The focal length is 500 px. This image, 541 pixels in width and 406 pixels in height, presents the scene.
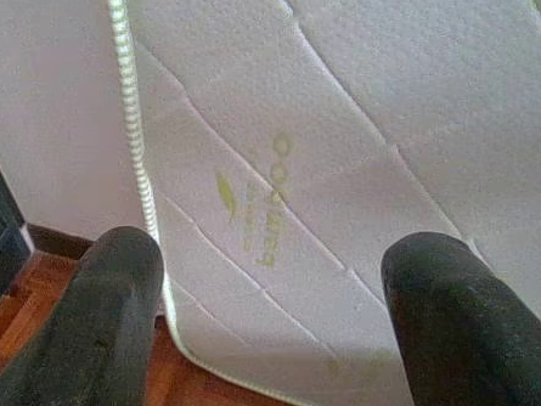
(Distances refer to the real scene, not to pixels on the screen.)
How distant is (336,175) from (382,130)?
54mm

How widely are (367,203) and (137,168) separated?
0.653 feet

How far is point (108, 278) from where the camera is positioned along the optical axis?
0.253ft

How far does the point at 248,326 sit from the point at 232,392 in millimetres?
212

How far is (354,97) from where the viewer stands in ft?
1.042

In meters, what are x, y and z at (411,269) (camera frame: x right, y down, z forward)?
(0.026, 0.013, 0.094)

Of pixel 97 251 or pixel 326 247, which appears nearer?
pixel 97 251

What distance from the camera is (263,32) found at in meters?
0.302

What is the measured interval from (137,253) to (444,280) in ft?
0.178

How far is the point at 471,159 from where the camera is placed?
0.326 meters

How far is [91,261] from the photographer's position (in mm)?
85

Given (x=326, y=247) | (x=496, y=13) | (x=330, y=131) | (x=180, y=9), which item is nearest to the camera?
(x=496, y=13)

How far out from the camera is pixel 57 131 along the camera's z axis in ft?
2.084

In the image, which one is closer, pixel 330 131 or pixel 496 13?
pixel 496 13

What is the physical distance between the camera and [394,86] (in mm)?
304

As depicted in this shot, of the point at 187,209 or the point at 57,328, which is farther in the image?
the point at 187,209

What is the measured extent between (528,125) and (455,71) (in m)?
0.056

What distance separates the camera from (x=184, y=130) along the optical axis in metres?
0.382

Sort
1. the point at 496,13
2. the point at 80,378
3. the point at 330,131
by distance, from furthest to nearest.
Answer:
1. the point at 330,131
2. the point at 496,13
3. the point at 80,378

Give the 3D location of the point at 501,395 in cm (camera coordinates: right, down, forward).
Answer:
(2.9, 2.4, 6.3)

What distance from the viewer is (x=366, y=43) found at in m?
0.288

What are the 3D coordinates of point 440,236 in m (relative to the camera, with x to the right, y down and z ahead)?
(0.033, 0.007, 0.099)

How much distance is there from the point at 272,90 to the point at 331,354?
1.192 ft
